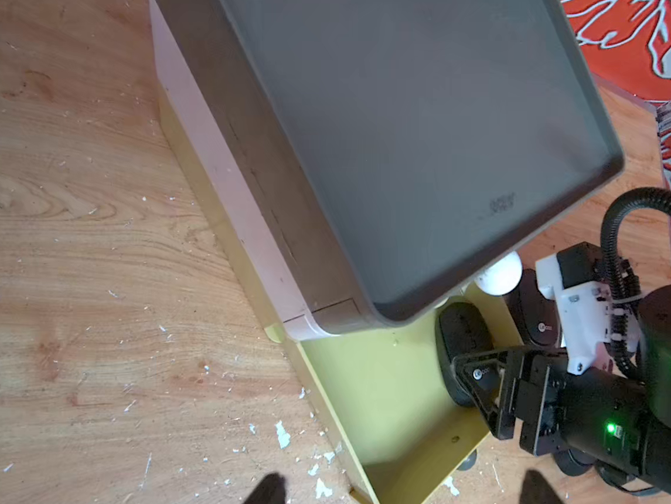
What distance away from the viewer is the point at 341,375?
357mm

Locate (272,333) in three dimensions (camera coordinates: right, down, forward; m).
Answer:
(-0.048, 0.062, 0.330)

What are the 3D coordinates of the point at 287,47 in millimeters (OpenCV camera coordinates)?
(-17, -74, 161)

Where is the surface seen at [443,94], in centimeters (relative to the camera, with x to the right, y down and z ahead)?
(5.2, -7.0, 18.4)

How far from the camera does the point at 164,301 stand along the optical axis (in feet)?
1.070

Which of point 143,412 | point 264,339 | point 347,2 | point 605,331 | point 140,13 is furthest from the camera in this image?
point 140,13

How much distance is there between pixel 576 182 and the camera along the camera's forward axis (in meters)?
0.209

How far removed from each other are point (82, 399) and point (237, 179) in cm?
19.5

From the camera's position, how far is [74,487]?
0.937 feet

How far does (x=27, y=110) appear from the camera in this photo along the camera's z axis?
325 millimetres

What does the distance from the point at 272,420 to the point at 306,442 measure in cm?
3.4

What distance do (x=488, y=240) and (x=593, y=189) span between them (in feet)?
0.278

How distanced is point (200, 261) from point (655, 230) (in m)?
0.679

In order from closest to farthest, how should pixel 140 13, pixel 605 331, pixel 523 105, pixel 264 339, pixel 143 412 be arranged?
pixel 523 105 < pixel 605 331 < pixel 143 412 < pixel 264 339 < pixel 140 13

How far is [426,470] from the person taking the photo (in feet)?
1.083

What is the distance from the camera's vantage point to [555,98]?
21.5 cm

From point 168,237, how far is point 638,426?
1.158 feet

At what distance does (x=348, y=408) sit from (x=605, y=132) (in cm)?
28.5

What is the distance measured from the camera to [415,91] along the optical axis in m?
0.179

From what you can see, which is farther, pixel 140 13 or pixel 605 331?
pixel 140 13

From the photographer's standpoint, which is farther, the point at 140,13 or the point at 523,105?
the point at 140,13

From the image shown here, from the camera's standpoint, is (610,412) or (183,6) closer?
(183,6)

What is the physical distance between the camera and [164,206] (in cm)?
34.0
